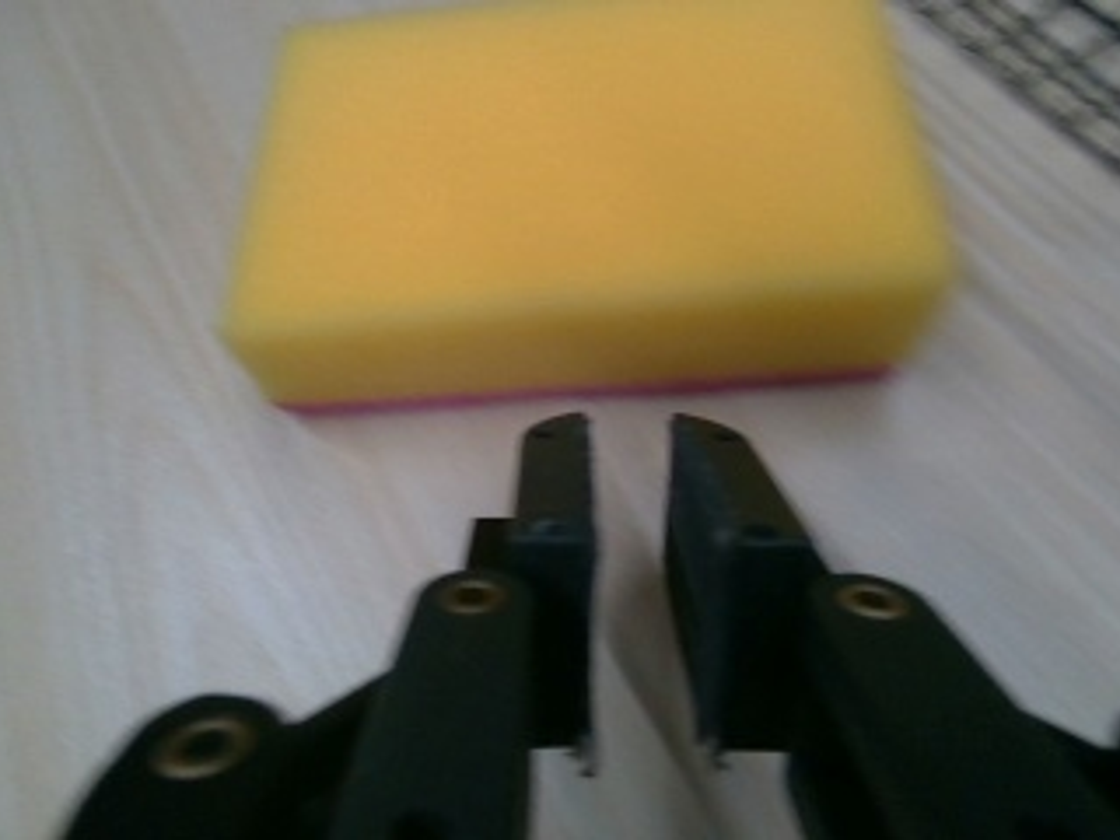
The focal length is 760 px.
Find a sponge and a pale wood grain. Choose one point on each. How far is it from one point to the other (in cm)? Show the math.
Sponge: pixel (596, 194), depth: about 11.9 cm
Pale wood grain: pixel (106, 544), depth: about 13.6 cm
Difference across the image: about 10.5 cm
Depth difference = 13.6 - 11.9 = 1.7 cm
Straight-line distance = sqrt(difference across the image^2 + depth difference^2) = sqrt(10.5^2 + 1.7^2) = 10.6 cm
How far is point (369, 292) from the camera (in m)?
0.116
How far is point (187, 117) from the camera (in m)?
0.179
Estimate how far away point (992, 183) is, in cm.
14.5
